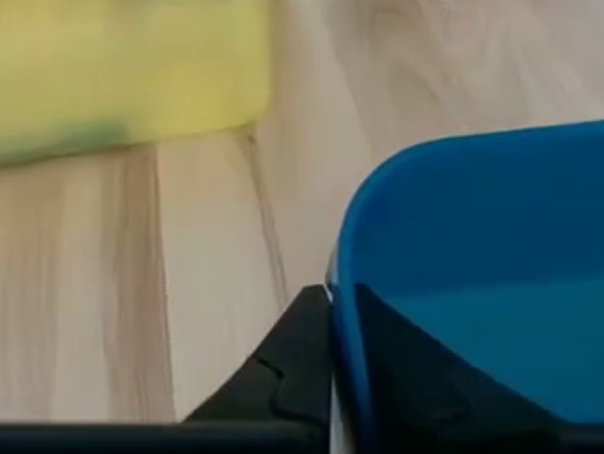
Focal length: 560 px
Can you tell how far the spot at (x=485, y=208) is from the camera?
[A] 131 mm [B] 59 mm [C] 87 mm [D] 196 mm
=> A
Can you tell how far the spot at (x=577, y=243) is from the camera?
[A] 287 mm [B] 72 mm [C] 144 mm [D] 36 mm
=> C
Can you tell how far the spot at (x=483, y=181) is from the camera?
[A] 263 mm [B] 125 mm
=> B
